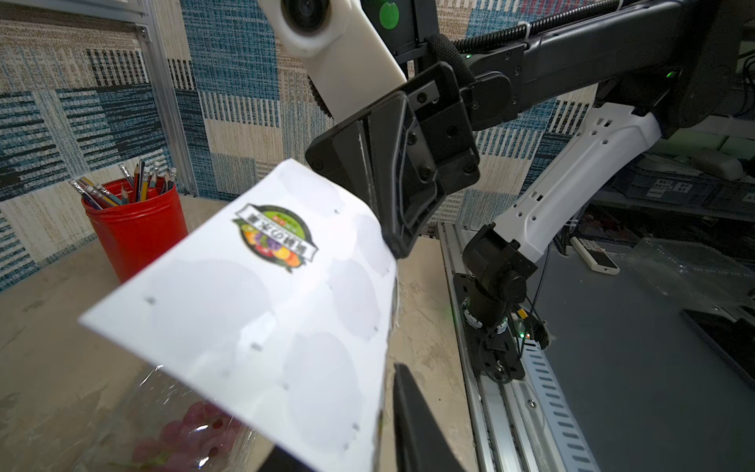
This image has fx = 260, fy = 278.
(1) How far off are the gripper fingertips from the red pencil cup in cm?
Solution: 42.2 centimetres.
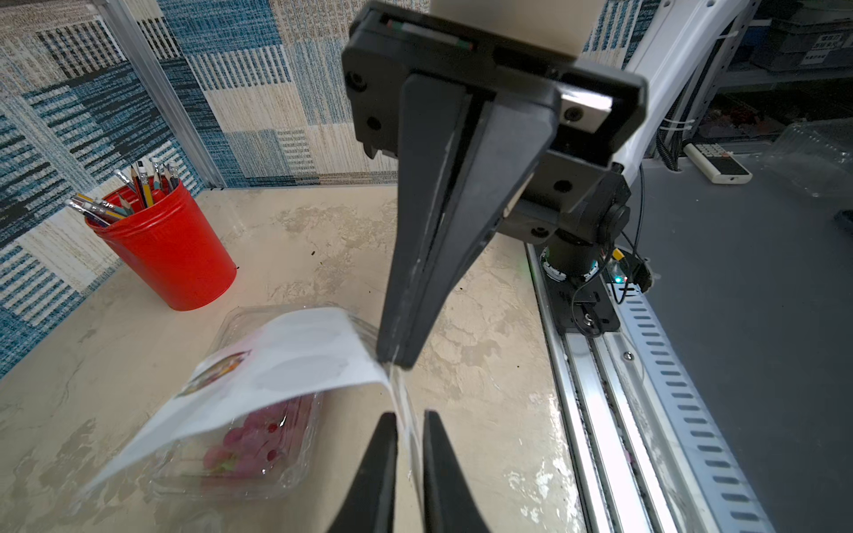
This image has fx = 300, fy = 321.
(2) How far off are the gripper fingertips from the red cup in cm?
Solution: 43.0 centimetres.
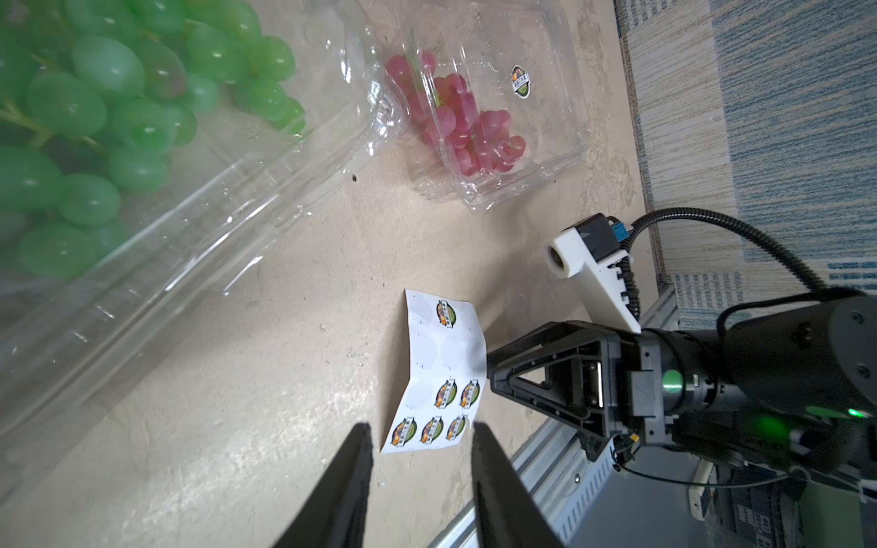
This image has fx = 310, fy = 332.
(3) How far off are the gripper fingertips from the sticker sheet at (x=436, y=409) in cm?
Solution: 14.1 centimetres.
